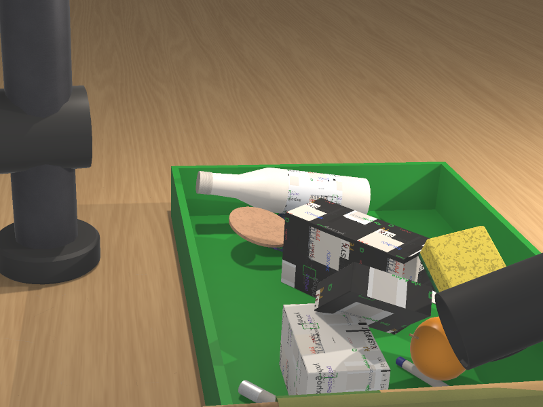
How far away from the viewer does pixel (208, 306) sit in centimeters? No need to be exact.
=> 82cm.
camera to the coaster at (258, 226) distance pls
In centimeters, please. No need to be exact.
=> 107cm.
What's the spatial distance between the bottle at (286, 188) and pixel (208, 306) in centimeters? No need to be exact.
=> 33cm.
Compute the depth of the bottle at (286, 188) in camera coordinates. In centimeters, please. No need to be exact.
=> 111cm.
